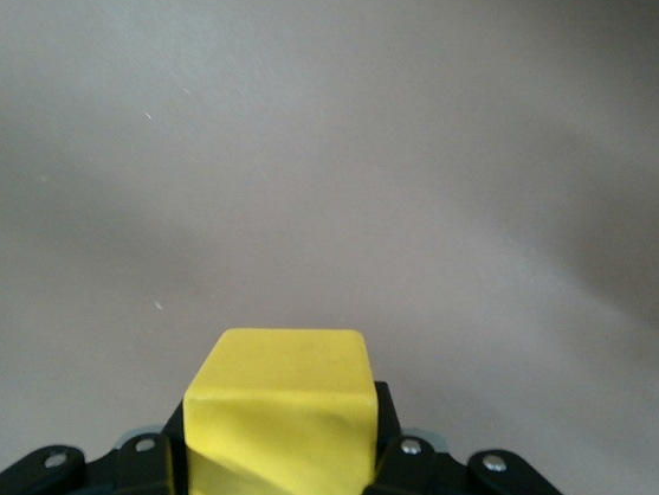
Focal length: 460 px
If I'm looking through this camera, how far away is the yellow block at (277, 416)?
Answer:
Around 11.3 centimeters.
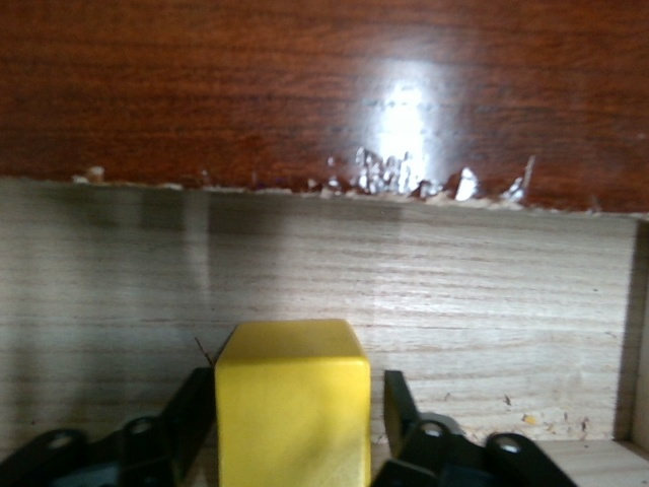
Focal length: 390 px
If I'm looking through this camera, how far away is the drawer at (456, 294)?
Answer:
Around 17.7 centimeters.
